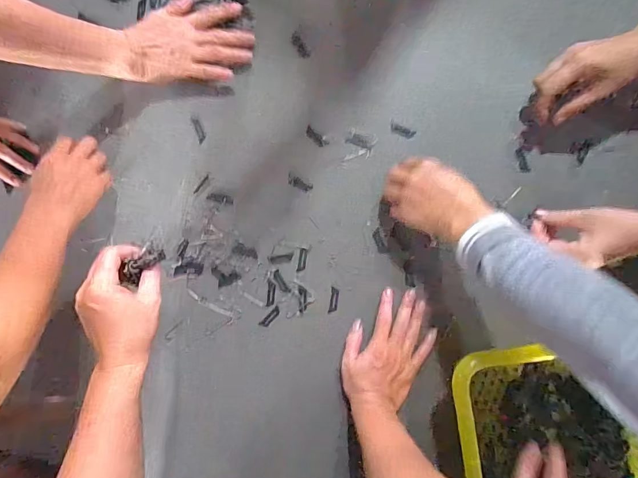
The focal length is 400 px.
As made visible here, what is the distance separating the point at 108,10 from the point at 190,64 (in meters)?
0.152

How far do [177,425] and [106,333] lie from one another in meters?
0.235

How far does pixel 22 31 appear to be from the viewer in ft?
1.351

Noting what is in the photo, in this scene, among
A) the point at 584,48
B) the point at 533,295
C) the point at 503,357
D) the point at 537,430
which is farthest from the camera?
the point at 537,430

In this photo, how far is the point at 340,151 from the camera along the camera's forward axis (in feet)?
1.757

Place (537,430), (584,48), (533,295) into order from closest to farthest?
(533,295)
(584,48)
(537,430)

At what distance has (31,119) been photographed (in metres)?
0.547

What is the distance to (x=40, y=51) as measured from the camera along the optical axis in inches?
17.01

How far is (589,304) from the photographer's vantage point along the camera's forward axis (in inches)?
12.10

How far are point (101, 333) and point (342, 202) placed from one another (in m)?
0.325

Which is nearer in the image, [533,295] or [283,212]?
[533,295]

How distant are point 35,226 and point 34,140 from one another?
0.713 ft

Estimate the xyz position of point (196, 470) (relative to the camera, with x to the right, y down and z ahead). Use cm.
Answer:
(-16.3, 30.8, 50.8)

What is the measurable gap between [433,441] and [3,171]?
67.7 centimetres

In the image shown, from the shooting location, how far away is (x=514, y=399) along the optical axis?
0.534 m

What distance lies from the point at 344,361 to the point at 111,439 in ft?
0.918

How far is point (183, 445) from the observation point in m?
0.514

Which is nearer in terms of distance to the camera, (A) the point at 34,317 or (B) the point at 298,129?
(A) the point at 34,317

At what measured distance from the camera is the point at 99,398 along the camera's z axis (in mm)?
338

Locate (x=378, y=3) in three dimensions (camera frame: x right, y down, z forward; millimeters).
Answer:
(77, -306, 543)

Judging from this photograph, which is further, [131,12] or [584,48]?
[131,12]

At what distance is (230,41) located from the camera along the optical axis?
0.532m

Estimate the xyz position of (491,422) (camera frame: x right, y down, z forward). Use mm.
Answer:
(226, 242, 525)
